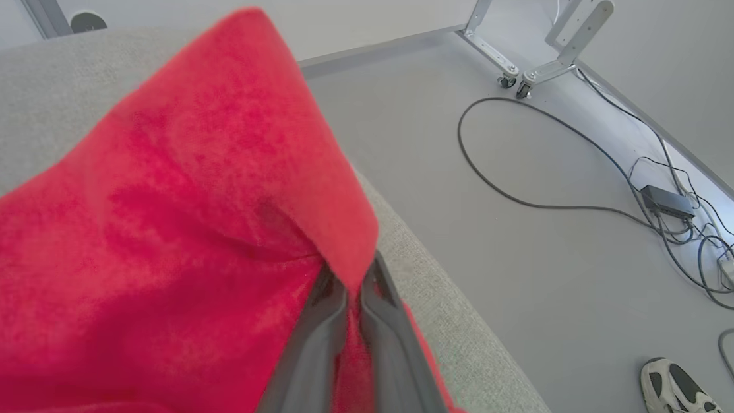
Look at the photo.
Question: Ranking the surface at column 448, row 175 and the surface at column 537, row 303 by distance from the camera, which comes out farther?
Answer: the surface at column 448, row 175

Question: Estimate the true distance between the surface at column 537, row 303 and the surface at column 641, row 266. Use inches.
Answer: 7.6in

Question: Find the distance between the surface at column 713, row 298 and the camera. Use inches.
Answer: 19.6in

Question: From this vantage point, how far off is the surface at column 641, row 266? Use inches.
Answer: 20.1in

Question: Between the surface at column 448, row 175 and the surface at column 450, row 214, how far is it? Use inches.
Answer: 3.0in

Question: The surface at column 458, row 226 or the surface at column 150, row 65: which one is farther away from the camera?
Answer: the surface at column 458, row 226

